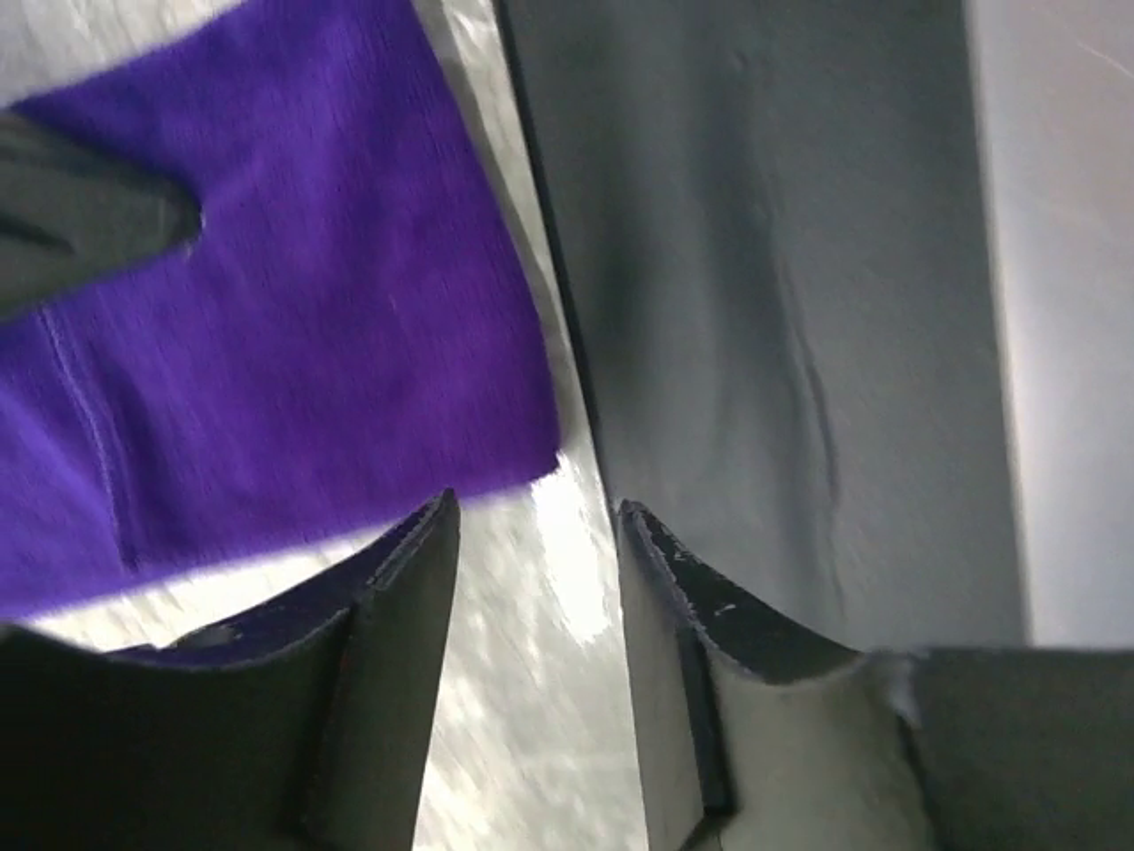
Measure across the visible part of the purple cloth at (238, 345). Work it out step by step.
True size: about 15.5 cm
Opposite edges: (163, 50), (289, 547)
Apparent size = sqrt((289 - 163)^2 + (547 - 50)^2) = 513 px
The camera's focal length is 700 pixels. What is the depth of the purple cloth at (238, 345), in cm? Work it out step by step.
Distance from the camera = focal length * true size / apparent size = 700 * 15.5 / 513 = 21.2 cm
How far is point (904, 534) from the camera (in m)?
0.208
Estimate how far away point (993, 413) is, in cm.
19.5
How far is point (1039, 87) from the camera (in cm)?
17.2
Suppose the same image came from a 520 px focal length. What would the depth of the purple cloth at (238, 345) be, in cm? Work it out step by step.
Distance from the camera = focal length * true size / apparent size = 520 * 15.5 / 513 = 15.7 cm
